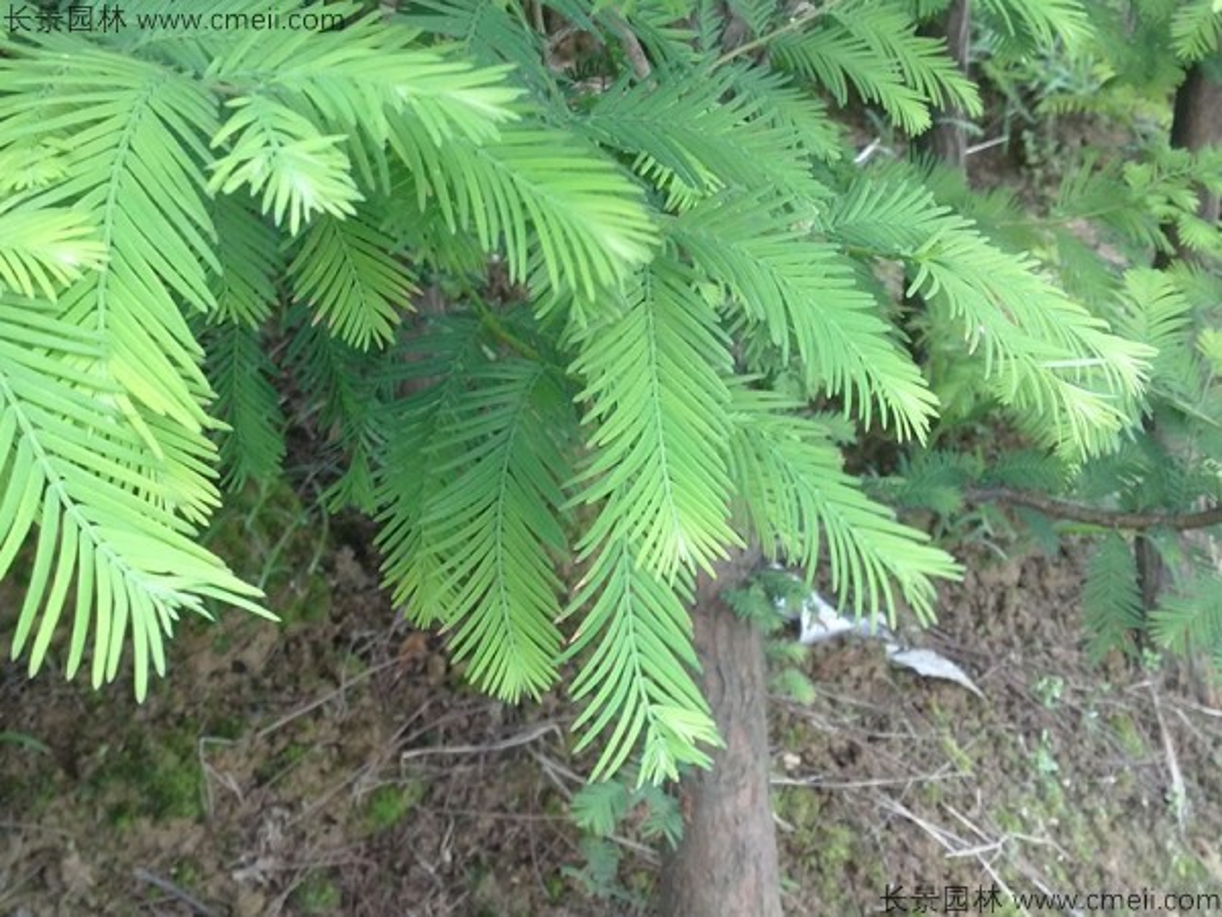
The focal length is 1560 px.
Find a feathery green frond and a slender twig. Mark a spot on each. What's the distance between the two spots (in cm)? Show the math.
Feathery green frond: pixel (500, 528), depth ≈ 73.8 cm
Slender twig: pixel (485, 746), depth ≈ 114.9 cm
Difference in the image plane ≈ 18.3 cm
Depth difference = 114.9 − 73.8 = 41.1 cm
Distance = √(difference in the image plane² + depth difference²) = √(18.3² + 41.1²) = 45.0 cm
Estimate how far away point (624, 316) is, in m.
0.674
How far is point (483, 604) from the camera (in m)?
0.735
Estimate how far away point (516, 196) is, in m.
0.631
